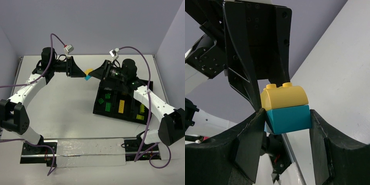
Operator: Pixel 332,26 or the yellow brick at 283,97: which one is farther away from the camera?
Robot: Pixel 332,26
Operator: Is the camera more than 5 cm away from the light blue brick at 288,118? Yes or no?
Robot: Yes
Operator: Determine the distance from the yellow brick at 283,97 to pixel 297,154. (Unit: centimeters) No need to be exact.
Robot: ~48 cm
